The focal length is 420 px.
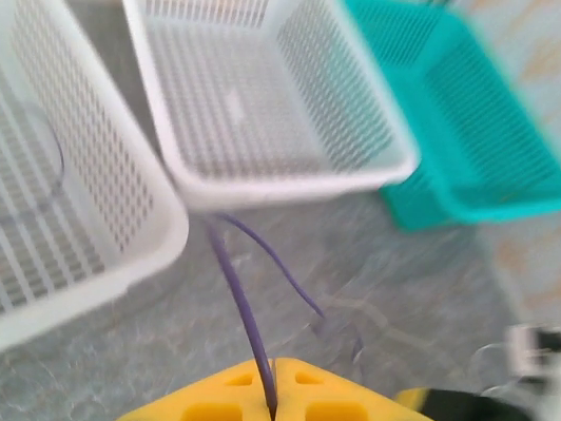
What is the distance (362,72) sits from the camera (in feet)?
1.589

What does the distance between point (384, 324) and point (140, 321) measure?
10.06 inches

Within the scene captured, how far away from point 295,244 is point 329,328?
0.314 feet

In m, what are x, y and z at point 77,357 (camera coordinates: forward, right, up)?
(0.315, -0.160, -0.115)

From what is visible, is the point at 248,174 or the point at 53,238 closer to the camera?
the point at 53,238

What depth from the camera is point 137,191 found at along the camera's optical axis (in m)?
0.316

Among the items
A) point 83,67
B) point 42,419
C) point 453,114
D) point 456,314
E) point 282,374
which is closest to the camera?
point 282,374

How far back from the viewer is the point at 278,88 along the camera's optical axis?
556mm

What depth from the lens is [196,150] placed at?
1.483 ft

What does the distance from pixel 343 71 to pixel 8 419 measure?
0.470m

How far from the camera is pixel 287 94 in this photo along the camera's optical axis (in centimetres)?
55.7

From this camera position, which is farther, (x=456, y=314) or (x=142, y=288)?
(x=456, y=314)

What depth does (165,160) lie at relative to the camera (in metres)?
0.316

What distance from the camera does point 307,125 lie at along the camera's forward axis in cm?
53.9

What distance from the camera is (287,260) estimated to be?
0.439 m

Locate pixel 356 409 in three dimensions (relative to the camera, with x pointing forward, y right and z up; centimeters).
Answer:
(7.0, 1.3, -3.4)

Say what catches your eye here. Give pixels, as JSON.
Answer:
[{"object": "purple cable", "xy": [242, 300]}, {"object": "teal basket", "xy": [484, 199]}]

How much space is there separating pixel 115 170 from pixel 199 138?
5.72 inches
